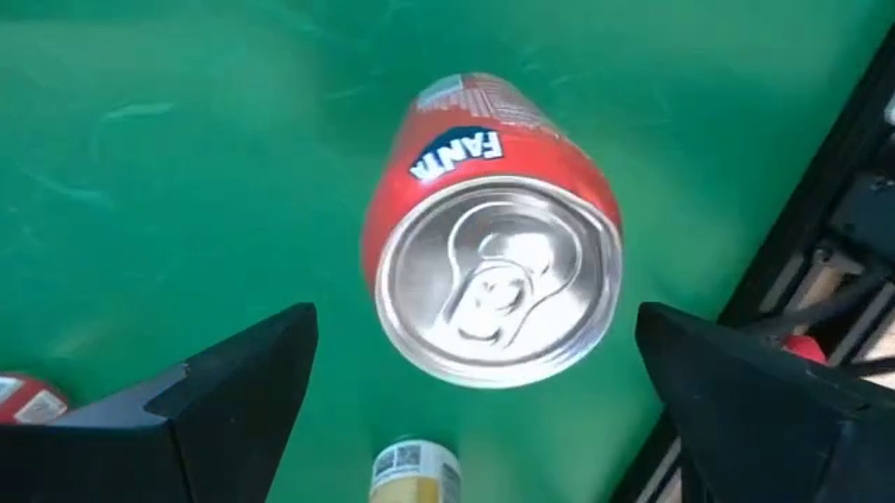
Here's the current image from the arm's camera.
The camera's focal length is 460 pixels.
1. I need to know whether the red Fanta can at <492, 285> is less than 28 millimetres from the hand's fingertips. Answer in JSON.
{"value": true}
